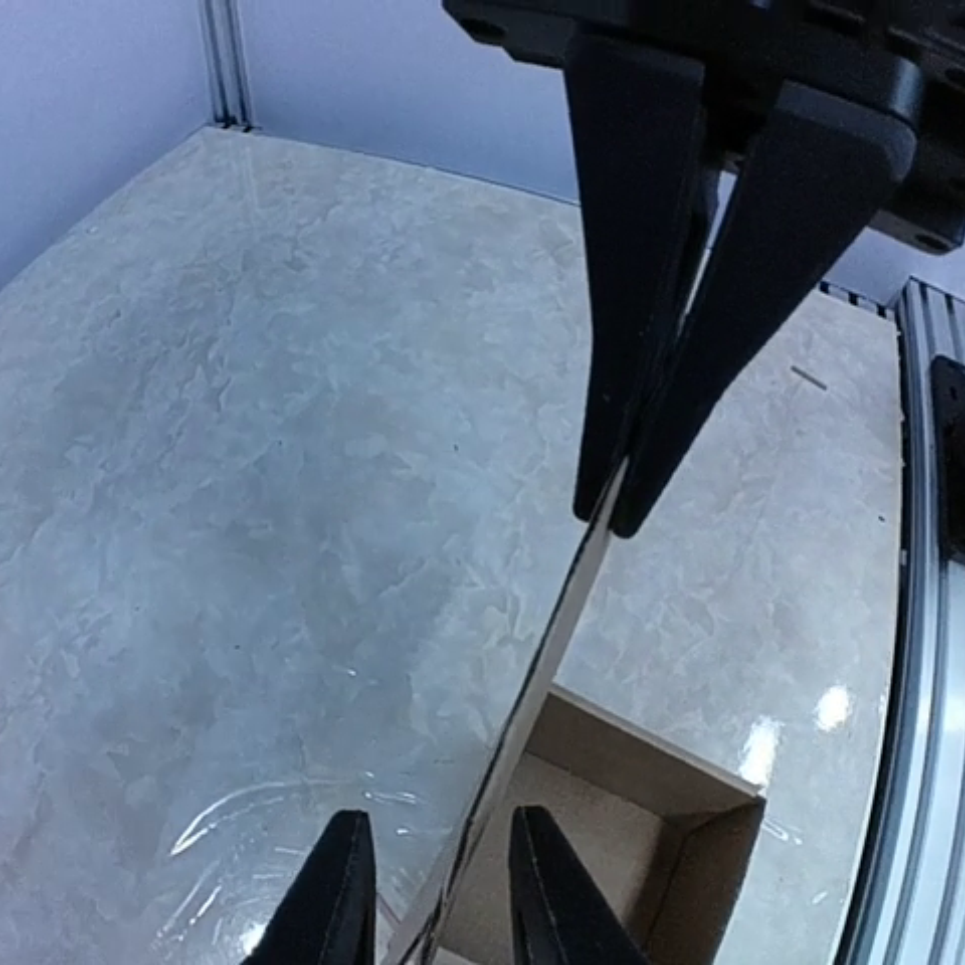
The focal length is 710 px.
**Question:** How far does the box at (662, 829) sit to either side of the jaws? In cm, please. Count right as positive.
**Answer:** 10.4

**Question:** What is the remaining forward travel for the fingers to reach the box at (662, 829)? In cm, please.
**Answer:** 12.3

**Question:** Given the wrist camera frame, should the end effector be moved up or down to point directly at the box at (662, 829)?
**Answer:** down

